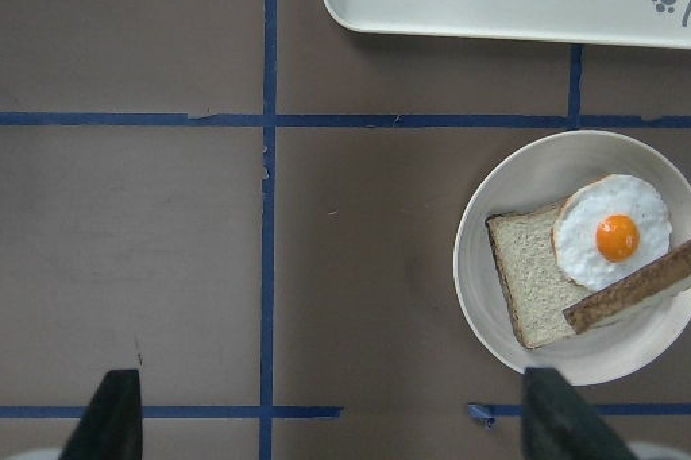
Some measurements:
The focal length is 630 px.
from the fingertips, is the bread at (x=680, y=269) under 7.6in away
Nope
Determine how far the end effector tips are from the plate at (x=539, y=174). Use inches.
15.0in
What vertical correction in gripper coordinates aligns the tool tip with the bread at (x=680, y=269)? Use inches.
1.9in down
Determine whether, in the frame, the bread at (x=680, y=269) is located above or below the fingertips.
Above
